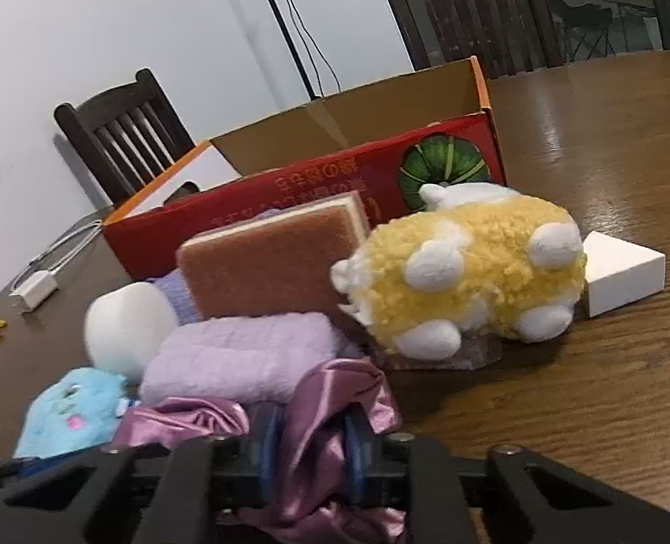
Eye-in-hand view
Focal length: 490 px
- Which lies at the greater depth: the white roll at (128, 320) or the yellow plush at (474, 273)?
= white roll
- How far does the camera sit from the pink satin bow at (329, 405) in cm?
= 12.3
- Estimate, in the real 3D scene, the distance from the pink satin bow at (329, 405) to the blue plush at (79, 405). Measure in cm.
= 16.6
- i need the depth for the brown sponge at (276, 267)
Measure in cm.
= 22.9
